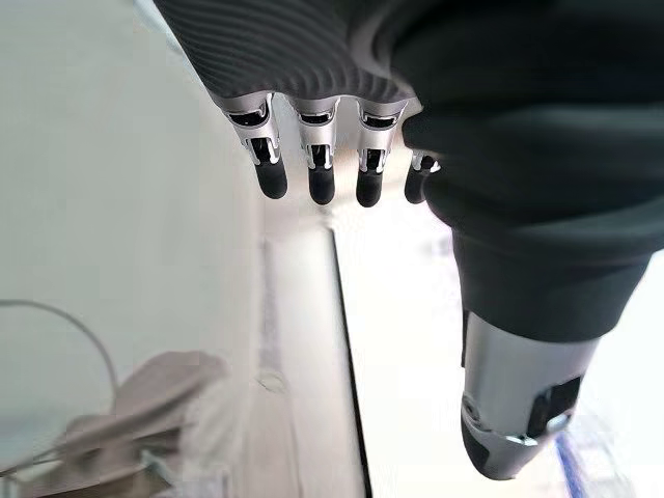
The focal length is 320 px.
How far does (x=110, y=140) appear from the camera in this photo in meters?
0.365

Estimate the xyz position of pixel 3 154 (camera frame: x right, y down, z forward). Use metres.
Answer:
(-0.268, -0.091, 0.257)

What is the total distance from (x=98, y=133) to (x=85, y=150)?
3.3 cm

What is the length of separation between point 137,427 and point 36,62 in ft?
1.208

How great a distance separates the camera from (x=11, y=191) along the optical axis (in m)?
0.257

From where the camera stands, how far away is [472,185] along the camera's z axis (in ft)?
0.198

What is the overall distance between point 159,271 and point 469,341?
0.402 metres

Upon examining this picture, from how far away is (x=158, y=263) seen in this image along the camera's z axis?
39.5 centimetres

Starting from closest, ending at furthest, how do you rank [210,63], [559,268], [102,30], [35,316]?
[559,268]
[210,63]
[35,316]
[102,30]

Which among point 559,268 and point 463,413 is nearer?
point 559,268

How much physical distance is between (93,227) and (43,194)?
0.164ft

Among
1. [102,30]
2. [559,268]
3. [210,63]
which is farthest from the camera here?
[102,30]

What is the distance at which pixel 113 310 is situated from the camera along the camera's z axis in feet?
1.074

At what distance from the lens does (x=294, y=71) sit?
7.8 cm

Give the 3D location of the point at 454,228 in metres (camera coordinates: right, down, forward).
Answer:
(0.024, -0.008, 0.069)

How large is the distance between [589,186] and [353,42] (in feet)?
0.165

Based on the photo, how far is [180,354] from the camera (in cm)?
40.9

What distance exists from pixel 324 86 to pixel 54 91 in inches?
14.78

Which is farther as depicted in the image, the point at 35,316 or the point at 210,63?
the point at 35,316

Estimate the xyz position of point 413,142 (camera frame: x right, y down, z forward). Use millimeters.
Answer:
(16, -27, 71)

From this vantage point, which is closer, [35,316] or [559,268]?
[559,268]

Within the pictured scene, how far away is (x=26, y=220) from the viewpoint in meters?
0.264

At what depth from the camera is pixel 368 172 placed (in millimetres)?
177
